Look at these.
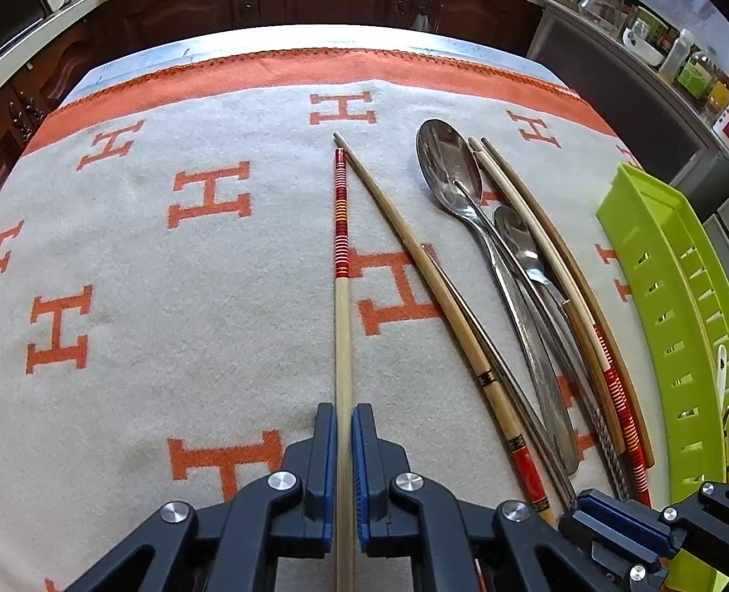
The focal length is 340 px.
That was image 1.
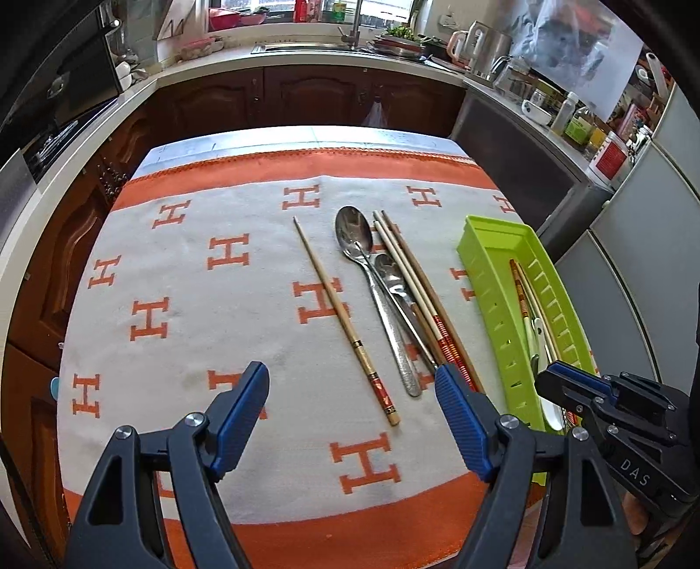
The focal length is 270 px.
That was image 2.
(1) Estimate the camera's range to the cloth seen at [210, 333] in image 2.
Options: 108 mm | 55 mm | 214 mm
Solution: 214 mm
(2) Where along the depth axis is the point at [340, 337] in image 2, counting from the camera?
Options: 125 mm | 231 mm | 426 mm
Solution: 231 mm
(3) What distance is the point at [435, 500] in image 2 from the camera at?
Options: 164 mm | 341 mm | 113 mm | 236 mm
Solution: 164 mm
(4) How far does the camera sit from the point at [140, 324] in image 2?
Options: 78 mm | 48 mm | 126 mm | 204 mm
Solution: 204 mm
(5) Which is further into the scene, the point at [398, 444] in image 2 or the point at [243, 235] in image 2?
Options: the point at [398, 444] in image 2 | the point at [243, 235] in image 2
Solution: the point at [243, 235] in image 2
